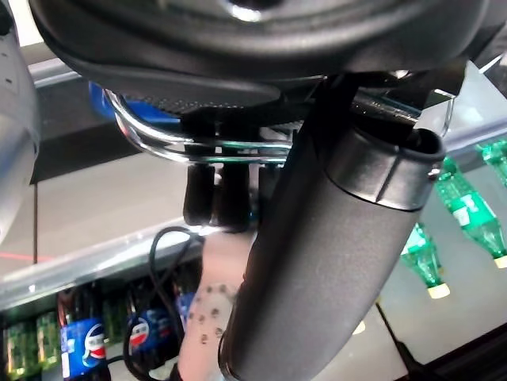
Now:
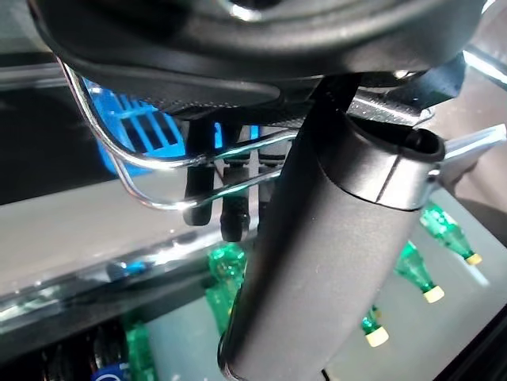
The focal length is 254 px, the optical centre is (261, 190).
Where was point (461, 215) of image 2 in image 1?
out of view
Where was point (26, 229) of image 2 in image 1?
[142, 178]
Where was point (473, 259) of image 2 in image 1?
out of view
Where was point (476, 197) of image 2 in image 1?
out of view
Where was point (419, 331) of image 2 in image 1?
[484, 289]
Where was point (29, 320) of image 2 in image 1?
[168, 249]
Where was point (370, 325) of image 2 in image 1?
[433, 281]
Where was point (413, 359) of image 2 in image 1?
[472, 313]
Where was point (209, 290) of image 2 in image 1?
hidden
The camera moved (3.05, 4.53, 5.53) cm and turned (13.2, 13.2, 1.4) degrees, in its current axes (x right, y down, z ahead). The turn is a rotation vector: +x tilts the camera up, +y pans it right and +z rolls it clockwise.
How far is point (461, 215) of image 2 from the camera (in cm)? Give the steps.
In image 1: out of view, so can't triangulate
Depth ≈ 87.3 cm
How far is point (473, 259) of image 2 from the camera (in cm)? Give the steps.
In image 1: out of view, so can't triangulate
Depth ≈ 53.9 cm
